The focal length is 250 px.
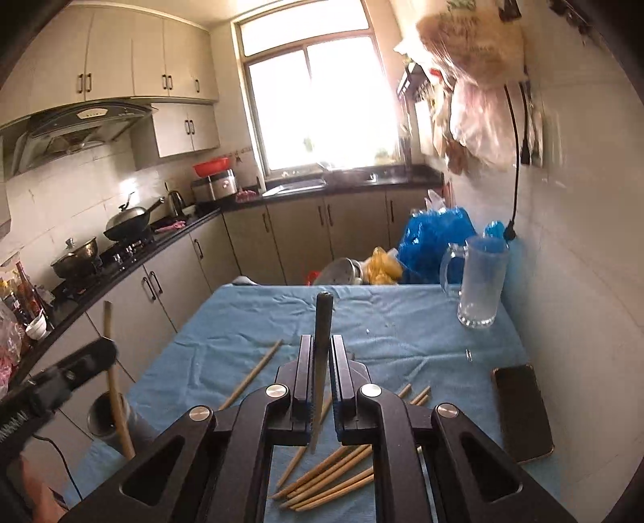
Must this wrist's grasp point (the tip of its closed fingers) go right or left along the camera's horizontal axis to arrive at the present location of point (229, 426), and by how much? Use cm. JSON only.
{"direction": "left", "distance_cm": 2.8}

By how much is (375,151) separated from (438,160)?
25.95 inches

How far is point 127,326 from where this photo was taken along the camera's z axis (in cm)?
84.9

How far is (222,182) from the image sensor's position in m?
1.49

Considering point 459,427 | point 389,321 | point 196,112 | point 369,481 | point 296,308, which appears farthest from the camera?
point 196,112

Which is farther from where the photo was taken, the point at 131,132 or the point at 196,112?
the point at 196,112

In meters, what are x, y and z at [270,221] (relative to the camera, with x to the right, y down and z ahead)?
(-0.297, -0.358, 1.527)

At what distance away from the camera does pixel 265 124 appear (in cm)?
178.5

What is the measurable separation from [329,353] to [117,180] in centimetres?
184.8

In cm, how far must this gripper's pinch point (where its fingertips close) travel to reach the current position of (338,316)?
34.8

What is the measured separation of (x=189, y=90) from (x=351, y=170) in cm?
138.0

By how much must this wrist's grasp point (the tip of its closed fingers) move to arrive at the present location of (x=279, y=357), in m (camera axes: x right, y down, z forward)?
(-0.065, 0.099, 0.272)

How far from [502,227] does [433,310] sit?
1.130 feet

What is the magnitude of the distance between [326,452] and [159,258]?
3.897ft

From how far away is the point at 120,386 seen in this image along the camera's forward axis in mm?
753

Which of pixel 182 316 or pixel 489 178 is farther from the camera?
pixel 182 316

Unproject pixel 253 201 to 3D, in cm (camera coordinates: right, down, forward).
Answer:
(-40.4, -48.6, 148.5)

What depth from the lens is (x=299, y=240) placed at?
155.5 cm

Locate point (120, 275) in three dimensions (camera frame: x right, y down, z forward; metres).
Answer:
(-0.861, -0.009, 0.827)

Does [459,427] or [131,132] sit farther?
[131,132]

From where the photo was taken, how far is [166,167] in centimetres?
159.0

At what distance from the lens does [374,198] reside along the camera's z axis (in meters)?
1.31

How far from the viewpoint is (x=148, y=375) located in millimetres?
376

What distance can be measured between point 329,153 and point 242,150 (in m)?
0.74

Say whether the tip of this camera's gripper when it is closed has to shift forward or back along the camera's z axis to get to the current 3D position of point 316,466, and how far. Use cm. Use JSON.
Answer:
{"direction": "forward", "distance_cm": 9.7}

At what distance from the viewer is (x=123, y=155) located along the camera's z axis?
3.822 ft

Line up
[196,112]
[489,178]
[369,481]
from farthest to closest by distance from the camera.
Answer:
[196,112], [489,178], [369,481]
